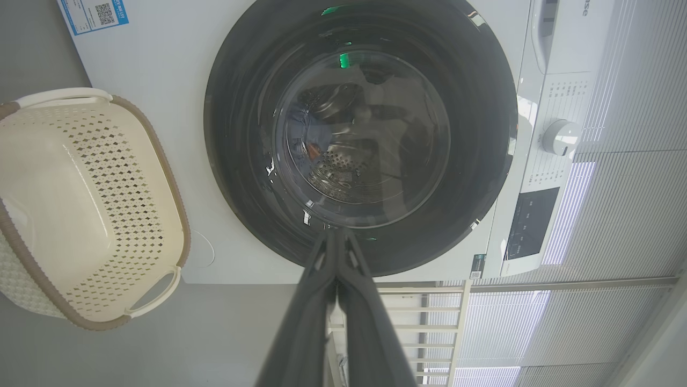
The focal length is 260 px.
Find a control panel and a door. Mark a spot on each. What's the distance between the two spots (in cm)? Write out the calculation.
Control panel: pixel (528, 222), depth ≈ 44.4 cm
Door: pixel (483, 107), depth ≈ 33.8 cm
Offset in the image plane ≈ 21.6 cm
Depth offset = 44.4 - 33.8 = 10.6 cm
Distance = √(offset in the image plane² + depth offset²) = √(21.6² + 10.6²) = 24.1 cm
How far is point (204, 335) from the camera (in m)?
0.659
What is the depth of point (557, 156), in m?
0.387
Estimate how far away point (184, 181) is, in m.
0.448
